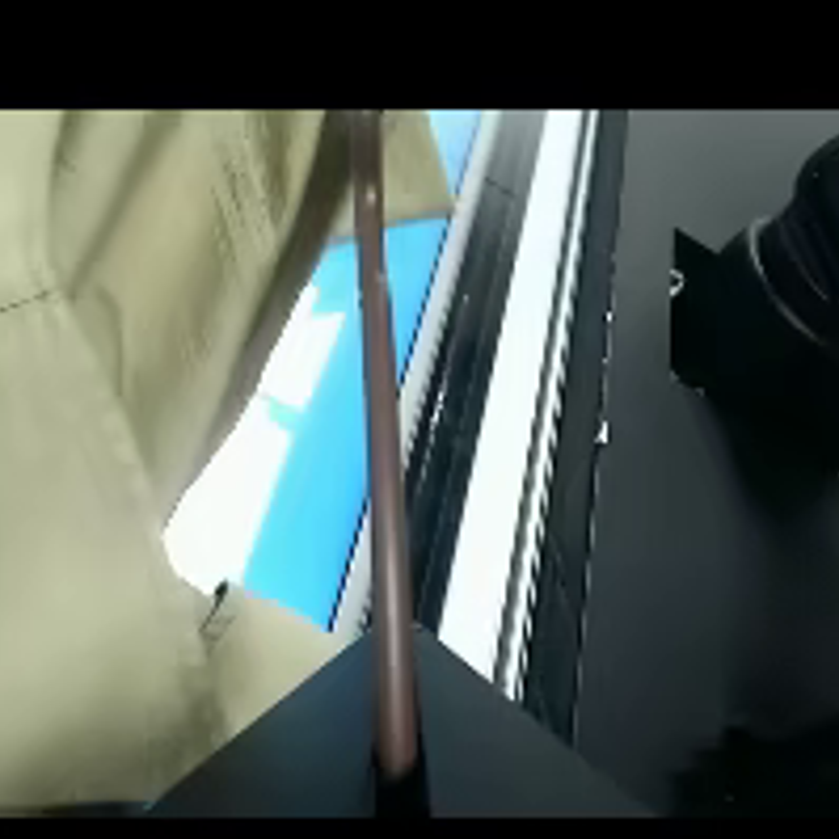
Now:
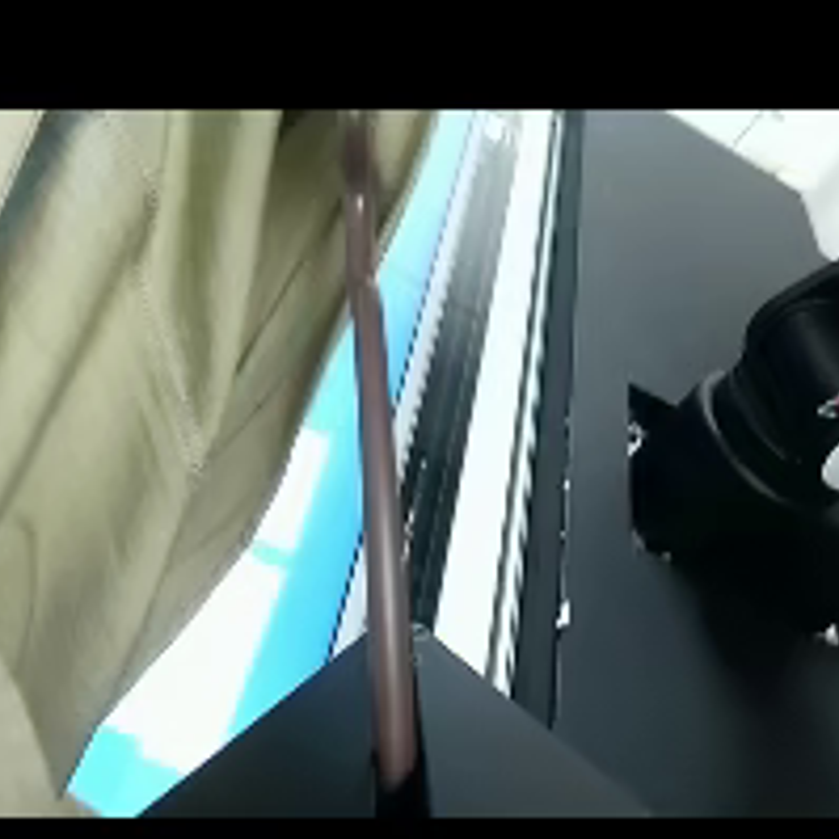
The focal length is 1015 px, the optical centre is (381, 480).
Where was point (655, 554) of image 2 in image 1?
[690, 388]
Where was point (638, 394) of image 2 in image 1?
[683, 238]
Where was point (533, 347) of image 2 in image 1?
[582, 187]
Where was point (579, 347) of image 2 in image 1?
[628, 190]
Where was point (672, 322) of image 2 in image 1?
[720, 173]
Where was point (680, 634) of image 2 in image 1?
[710, 465]
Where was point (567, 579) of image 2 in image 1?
[607, 401]
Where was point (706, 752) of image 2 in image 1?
[727, 570]
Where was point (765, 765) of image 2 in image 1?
[781, 587]
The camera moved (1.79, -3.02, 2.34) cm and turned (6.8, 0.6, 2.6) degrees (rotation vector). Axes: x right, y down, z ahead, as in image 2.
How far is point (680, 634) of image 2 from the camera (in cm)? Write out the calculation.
In image 1: (710, 465)
Lens distortion: small
Without the rotation = (710, 465) rotated by (-6.8, -0.6, -2.6) degrees = (701, 571)
Shift in y = 571 - 634 = -63 px
Pixels from centre = 571 - 480 = 91 px
Depth = (focal length * move down - pixels from centre * move ahead) / shift = (1015 * (-3.02) - 91 * 2.34) / (-63) = (-3065.3 - 212.94) / (-63) = -3278.24 / (-63) = 52.0 cm
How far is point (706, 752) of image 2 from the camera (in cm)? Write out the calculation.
In image 1: (727, 570)
Lens distortion: small
Without the rotation = (727, 570) rotated by (-6.8, -0.6, -2.6) degrees = (727, 677)
Shift in y = 677 - 752 = -75 px
Pixels from centre = 677 - 480 = 197 px
Depth = (focal length * move down - pixels from centre * move ahead) / shift = (1015 * (-3.02) - 197 * 2.34) / (-75) = (-3065.3 - 460.98) / (-75) = -3526.28 / (-75) = 47.0 cm
